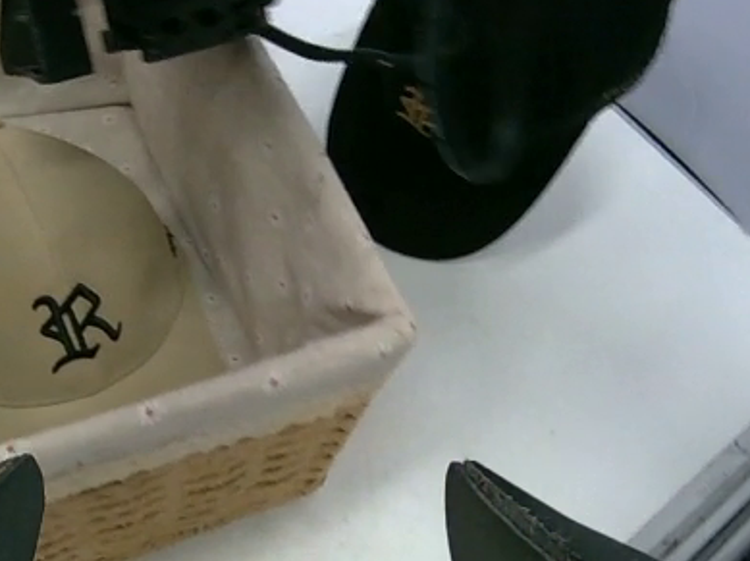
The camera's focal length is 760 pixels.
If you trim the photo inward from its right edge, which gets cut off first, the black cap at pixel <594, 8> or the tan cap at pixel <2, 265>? the black cap
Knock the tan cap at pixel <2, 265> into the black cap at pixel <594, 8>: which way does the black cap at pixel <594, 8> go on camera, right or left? right
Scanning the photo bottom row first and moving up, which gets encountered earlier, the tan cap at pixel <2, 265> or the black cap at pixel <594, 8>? the tan cap
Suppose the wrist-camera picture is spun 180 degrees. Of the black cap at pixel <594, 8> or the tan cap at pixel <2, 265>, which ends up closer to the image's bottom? the black cap
